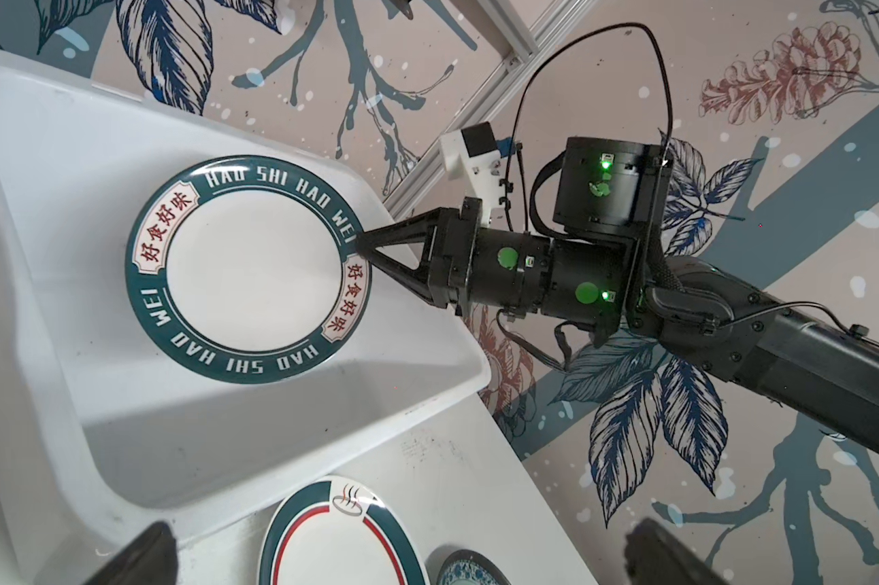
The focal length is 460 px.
In this photo, the way the lettered teal-rim plate at (248, 270) must go, left or right, to reach the plastic bin at (46, 178) is left.
Along the image's vertical axis, the plastic bin at (46, 178) is displaced from the lettered teal-rim plate at (248, 270) in this direction: up.
